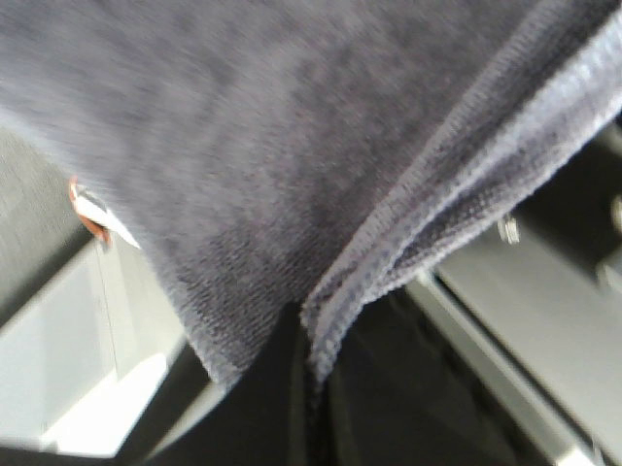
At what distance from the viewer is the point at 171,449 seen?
0.062 meters

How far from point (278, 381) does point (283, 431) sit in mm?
15

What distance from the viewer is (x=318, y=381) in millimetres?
90

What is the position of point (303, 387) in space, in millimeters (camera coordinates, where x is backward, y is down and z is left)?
(-81, 30, 1)

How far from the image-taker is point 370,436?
0.065 m

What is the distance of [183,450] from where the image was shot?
0.061m

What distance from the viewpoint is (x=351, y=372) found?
0.084 meters

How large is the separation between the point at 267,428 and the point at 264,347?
2.7cm

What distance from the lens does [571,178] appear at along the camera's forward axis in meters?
0.188

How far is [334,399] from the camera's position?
7.6cm

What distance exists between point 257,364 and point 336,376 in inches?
0.58

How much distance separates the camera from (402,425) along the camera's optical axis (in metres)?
0.068

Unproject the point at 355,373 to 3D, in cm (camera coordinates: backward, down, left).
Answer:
(-8.4, 2.8, -0.8)

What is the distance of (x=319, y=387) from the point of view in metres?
0.089

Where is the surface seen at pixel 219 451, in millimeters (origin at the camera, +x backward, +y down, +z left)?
(-61, 30, 11)
